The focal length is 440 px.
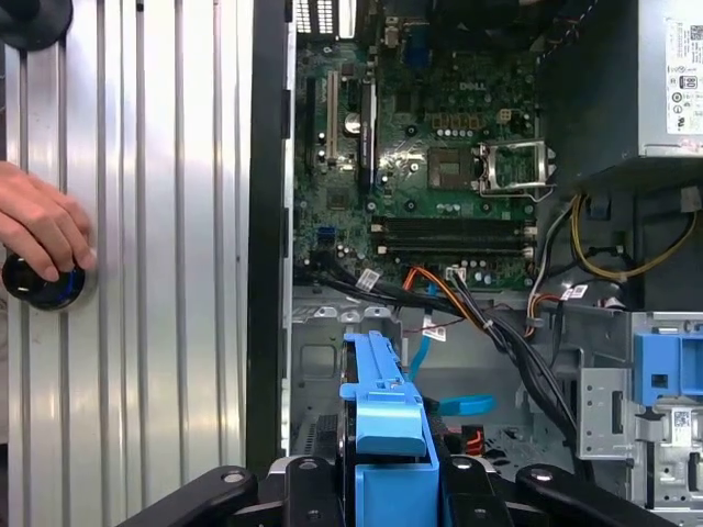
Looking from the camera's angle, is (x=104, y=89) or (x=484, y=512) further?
(x=104, y=89)

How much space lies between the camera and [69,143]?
1.464 ft

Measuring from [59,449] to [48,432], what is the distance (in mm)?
21

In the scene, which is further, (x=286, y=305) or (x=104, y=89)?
(x=104, y=89)

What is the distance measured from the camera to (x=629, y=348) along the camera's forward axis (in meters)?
0.290

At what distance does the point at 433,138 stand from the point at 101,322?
38.6cm

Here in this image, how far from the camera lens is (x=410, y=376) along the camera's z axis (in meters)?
0.373

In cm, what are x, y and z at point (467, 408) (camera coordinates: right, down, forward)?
(7.2, 8.5, 26.3)

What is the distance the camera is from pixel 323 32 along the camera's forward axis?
426 millimetres

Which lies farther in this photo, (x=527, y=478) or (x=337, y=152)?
(x=337, y=152)

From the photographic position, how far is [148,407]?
0.444 metres

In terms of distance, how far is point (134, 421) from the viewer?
1.455 feet

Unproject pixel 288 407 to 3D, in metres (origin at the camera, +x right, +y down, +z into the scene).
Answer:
(-0.039, 0.089, 0.278)

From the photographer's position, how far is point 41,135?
0.446 meters

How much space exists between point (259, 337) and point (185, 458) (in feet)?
0.847

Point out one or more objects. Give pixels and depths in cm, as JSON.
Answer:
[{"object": "black knob", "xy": [43, 288], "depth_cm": 39.6}, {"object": "blue carrier", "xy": [385, 411], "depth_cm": 11.4}, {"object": "slatted metal table", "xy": [164, 221], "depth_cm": 44.8}]

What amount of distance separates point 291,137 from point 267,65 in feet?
0.152

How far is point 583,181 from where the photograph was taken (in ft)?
1.219
